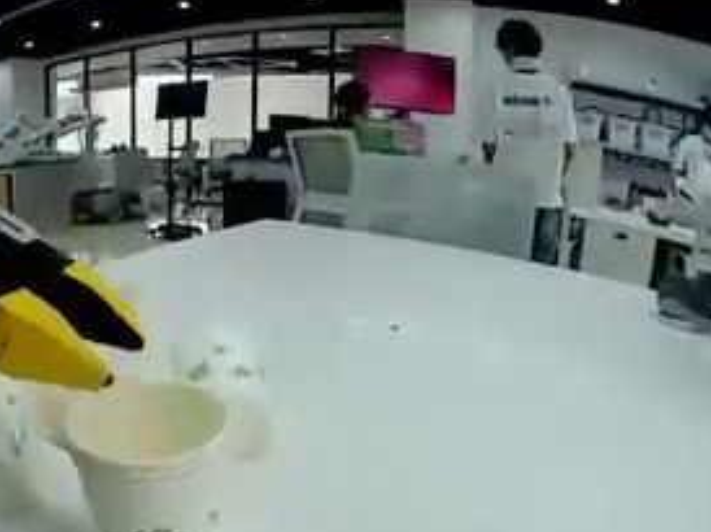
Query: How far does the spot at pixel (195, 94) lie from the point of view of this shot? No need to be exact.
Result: It's about 13 ft away.
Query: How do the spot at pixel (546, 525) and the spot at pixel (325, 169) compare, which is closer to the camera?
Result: The spot at pixel (546, 525) is in front.
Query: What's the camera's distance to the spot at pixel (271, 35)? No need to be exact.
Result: Approximately 17 ft.
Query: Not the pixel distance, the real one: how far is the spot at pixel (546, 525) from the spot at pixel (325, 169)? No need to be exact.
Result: Around 7 ft.
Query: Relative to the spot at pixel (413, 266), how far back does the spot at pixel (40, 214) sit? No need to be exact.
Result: Looks like 10 ft.
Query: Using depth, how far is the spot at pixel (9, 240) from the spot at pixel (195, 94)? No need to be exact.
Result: 14 ft or so.
